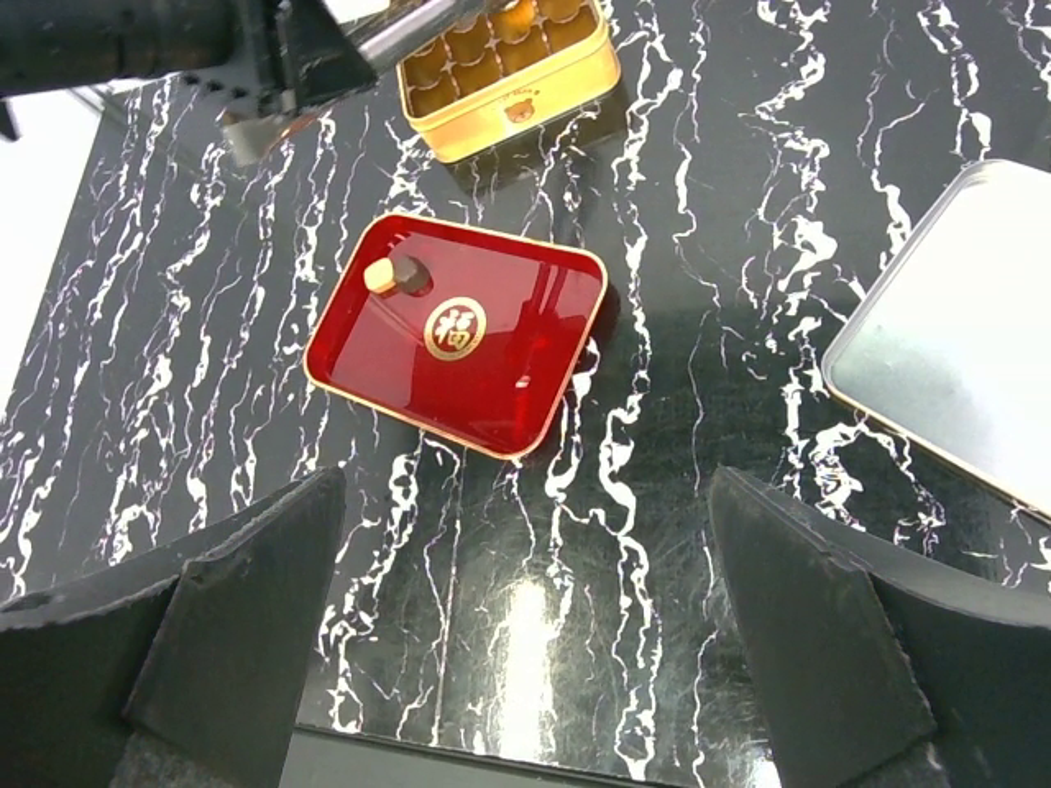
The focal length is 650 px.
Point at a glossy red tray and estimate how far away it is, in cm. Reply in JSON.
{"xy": [468, 357], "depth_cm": 51.3}
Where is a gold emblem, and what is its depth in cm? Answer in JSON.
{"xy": [454, 329], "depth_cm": 52.7}
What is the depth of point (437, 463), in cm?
49.7
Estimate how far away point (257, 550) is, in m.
0.10
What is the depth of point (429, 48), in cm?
57.5
